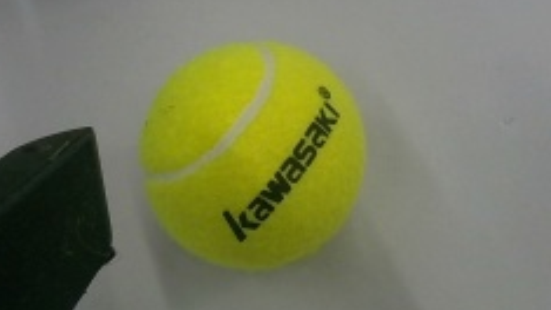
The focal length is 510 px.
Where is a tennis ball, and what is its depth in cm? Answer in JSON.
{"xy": [252, 137], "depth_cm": 12.3}
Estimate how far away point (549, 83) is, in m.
0.206
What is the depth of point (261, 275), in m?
0.170
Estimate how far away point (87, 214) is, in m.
0.084
